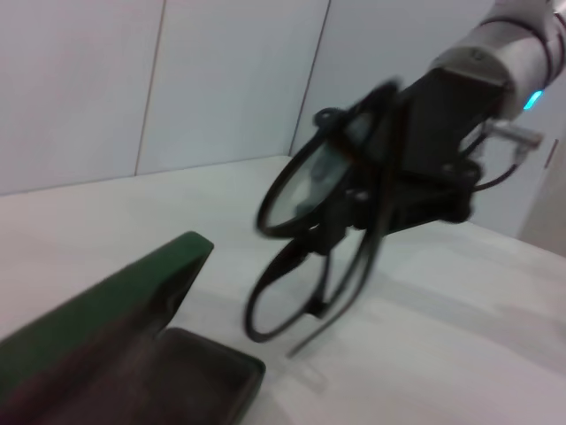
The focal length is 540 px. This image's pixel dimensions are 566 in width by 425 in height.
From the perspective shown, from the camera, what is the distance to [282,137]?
2.948ft

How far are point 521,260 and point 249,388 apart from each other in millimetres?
528

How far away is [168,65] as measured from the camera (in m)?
0.582

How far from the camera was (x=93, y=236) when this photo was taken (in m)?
0.444

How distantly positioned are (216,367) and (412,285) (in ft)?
0.920

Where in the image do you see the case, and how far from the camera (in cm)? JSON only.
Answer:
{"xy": [115, 328], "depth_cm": 21.7}

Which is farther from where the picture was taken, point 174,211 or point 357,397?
point 174,211

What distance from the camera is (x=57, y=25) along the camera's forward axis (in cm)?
44.8

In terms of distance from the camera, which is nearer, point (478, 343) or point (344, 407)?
point (344, 407)

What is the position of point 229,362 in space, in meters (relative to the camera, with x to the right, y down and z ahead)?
(-0.027, 0.084, 0.307)

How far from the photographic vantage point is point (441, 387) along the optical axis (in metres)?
0.369

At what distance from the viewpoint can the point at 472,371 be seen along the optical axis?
399 millimetres

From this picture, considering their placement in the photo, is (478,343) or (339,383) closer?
(339,383)

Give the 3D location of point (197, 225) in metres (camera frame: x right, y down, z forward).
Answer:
(-0.078, 0.010, 0.526)

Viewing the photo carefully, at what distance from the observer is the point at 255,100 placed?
2.533 ft

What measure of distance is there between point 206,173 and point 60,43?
0.272 meters

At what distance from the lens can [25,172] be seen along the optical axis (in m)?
0.476

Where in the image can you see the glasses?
(310,181)

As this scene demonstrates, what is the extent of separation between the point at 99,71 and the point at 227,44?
20.4cm
